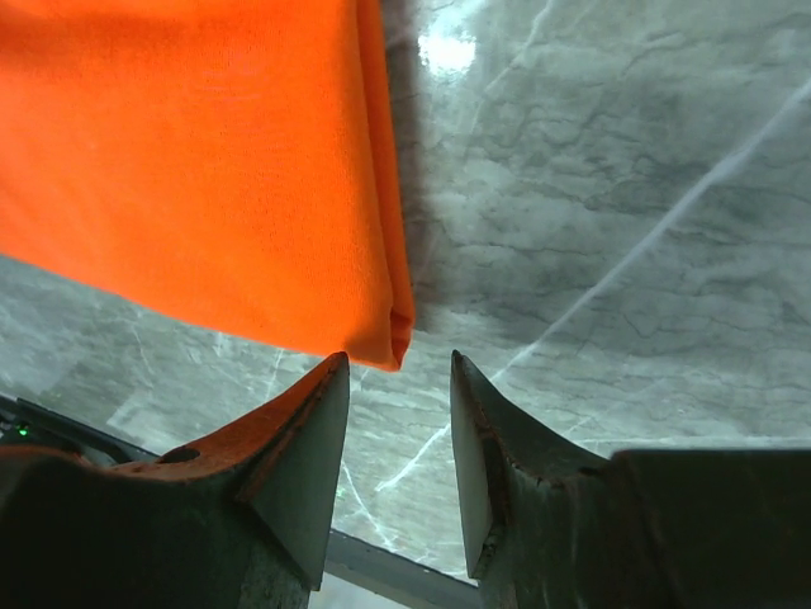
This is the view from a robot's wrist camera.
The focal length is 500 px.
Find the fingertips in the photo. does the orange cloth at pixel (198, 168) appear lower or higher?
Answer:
higher
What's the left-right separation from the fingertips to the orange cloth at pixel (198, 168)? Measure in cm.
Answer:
5.0 cm left
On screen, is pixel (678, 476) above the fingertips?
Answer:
no
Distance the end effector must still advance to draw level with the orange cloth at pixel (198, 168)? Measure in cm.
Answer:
about 2.6 cm
